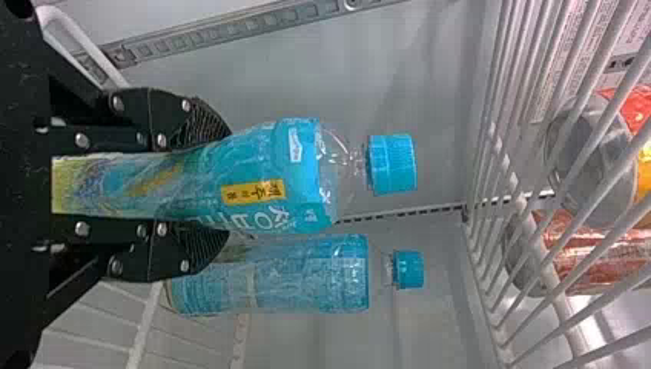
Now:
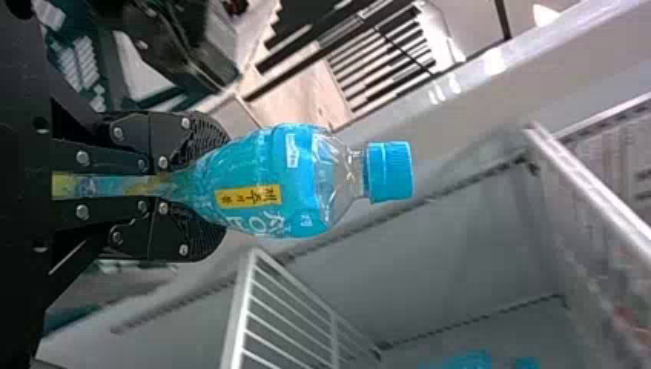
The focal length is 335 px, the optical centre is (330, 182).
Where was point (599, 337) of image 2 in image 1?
[490, 245]
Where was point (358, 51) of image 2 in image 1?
out of view
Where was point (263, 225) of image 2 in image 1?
moved
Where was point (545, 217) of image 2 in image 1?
[489, 89]
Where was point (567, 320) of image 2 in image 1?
[461, 233]
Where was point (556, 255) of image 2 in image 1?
[480, 150]
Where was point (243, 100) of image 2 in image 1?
out of view
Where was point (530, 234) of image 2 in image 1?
[462, 115]
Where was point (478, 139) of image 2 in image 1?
out of view
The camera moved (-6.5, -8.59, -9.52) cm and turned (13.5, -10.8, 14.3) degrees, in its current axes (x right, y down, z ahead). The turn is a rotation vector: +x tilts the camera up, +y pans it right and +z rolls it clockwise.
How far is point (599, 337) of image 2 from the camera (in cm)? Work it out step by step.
In image 1: (490, 245)
Lens distortion: small
With the camera's turn undone = (490, 245) rotated by (-13.5, 10.8, -14.3) degrees = (615, 285)
Disparity in y = 285 - 337 = -52 px
Pixels from centre = 285 - 182 = 103 px
Depth = (focal length * move down - pixels from centre * move ahead) / disparity = (335 * (-8.59) - 103 * (-9.52)) / (-52) = (-2877.65 - (-980.56)) / (-52) = -1897.09 / (-52) = 36.5 cm
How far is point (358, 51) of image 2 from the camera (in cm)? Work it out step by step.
In image 1: out of view, so can't triangulate
Depth by eye: about 369.4 cm
